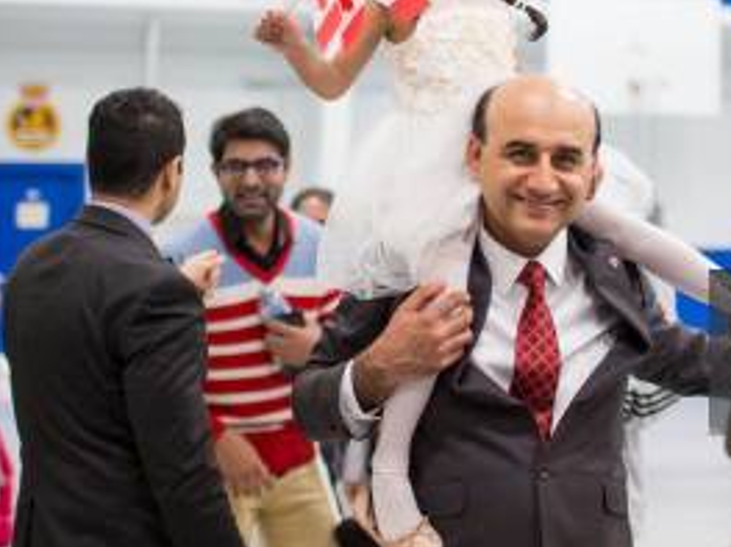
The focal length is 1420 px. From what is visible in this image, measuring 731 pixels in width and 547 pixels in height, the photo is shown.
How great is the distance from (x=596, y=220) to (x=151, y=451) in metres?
1.10

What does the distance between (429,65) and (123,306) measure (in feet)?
2.85

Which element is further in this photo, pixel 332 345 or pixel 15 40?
pixel 15 40

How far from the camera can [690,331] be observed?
277cm

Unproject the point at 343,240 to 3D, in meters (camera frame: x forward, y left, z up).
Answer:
(3.13, 0.05, 0.07)

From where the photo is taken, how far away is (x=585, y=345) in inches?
103

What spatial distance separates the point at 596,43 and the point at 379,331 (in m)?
12.2

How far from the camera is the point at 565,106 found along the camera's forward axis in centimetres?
249

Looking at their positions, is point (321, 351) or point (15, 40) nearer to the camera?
point (321, 351)

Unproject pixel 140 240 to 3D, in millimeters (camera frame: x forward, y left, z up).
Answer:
(3367, 511, 80)

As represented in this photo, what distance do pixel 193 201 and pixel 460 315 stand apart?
16.0m

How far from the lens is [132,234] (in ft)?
11.0

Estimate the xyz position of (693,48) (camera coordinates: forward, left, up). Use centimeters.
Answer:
(1478, -348, 239)

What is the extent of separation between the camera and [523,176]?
8.18ft

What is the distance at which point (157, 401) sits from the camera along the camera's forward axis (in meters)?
3.17

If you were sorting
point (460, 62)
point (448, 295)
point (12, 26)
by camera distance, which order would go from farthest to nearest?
point (12, 26)
point (460, 62)
point (448, 295)

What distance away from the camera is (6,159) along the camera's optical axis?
17.5 m

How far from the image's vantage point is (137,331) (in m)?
3.18

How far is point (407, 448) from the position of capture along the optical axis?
2.62m

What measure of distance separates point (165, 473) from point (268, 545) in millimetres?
1420

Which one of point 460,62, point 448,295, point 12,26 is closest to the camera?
point 448,295

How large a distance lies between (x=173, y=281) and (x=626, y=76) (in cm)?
1197

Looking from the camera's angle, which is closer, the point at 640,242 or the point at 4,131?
the point at 640,242
